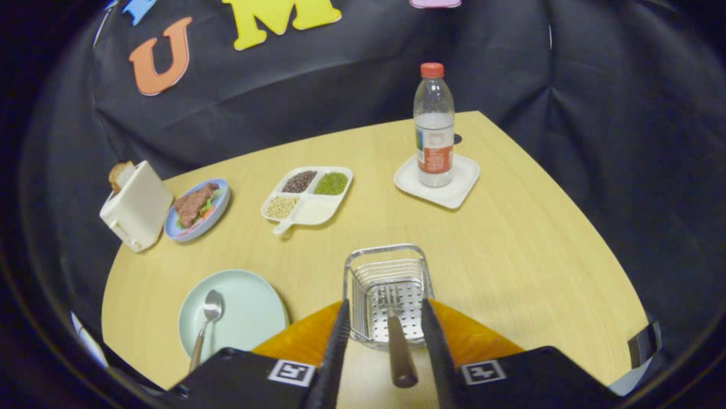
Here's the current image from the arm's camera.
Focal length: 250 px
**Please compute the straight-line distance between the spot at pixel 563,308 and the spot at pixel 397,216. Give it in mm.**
about 284 millimeters

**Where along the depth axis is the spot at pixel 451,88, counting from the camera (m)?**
about 0.690 meters

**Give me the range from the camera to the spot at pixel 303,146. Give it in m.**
about 0.640 meters

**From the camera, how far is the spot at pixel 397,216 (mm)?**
about 376 millimeters

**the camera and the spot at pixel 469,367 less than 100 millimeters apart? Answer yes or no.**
yes

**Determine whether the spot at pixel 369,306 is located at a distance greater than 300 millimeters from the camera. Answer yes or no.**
no

